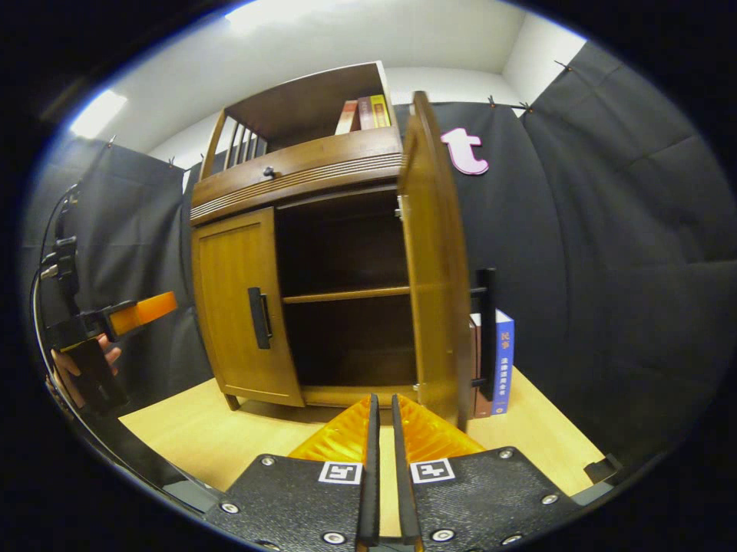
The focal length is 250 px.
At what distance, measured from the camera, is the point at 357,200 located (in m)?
0.54

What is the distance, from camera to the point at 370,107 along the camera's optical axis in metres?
0.62

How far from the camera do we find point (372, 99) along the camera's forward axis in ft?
2.03

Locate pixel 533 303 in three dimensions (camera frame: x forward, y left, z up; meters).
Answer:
(0.842, -0.677, -0.127)

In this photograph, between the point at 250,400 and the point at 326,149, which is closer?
the point at 326,149

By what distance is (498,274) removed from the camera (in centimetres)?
88.6

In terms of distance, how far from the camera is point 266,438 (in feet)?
1.50

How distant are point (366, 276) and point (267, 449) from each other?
0.69 m

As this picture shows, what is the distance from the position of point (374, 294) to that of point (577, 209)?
0.97m

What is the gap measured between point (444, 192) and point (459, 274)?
0.07 meters

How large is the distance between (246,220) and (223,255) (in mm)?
119

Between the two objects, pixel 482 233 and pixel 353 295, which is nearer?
pixel 353 295

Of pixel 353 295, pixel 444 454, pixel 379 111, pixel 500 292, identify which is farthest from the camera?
pixel 500 292

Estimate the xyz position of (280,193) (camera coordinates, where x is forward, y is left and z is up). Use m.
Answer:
(0.500, 0.198, 0.211)

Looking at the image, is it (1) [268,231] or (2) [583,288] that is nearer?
(1) [268,231]

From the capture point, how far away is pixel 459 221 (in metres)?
0.16

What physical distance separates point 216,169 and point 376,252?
1.14m

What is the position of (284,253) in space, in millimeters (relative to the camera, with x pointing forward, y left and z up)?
(559, 200, 62)

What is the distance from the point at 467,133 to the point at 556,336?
3.691ft

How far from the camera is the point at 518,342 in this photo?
85.7 cm

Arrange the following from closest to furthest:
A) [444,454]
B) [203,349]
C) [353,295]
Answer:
[444,454]
[353,295]
[203,349]

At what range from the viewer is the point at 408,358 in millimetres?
713

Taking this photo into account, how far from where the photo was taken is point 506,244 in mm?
878
